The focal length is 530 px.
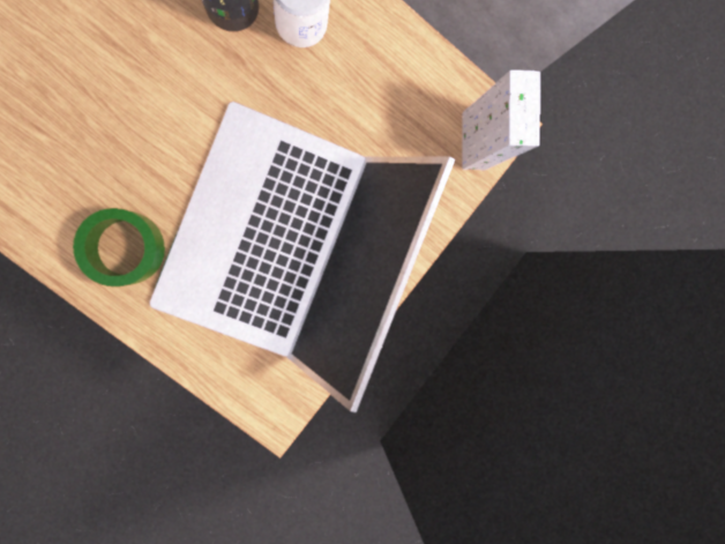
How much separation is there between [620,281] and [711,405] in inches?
15.09

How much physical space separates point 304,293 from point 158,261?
20.6 cm

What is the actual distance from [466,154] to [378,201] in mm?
172

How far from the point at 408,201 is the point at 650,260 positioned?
540 millimetres

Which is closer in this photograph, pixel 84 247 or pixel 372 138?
pixel 84 247

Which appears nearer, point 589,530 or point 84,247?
point 589,530

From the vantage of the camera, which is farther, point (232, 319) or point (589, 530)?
point (232, 319)

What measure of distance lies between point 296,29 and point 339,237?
0.284m

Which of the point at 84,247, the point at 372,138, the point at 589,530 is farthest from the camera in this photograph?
the point at 372,138

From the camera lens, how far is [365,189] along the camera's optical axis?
29.37 inches

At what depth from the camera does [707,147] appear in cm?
154.7

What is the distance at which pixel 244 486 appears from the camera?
142.3cm

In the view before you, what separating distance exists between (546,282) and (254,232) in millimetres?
762

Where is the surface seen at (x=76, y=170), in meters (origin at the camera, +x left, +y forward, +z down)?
(0.399, 0.744, -0.142)

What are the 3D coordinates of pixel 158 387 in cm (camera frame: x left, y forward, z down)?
(53.1, 138.9, 30.1)

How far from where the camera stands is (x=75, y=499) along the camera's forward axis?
4.509ft

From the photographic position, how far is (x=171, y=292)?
752 mm

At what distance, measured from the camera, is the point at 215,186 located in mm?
754

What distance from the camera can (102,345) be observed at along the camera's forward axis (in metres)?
1.370

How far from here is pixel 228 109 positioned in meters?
0.753

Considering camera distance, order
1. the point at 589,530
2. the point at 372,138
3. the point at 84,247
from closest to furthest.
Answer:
the point at 589,530
the point at 84,247
the point at 372,138

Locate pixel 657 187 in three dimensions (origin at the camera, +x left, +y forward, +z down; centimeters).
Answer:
(-85.2, 153.3, -24.4)

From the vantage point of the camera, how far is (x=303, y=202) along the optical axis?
76.8 centimetres
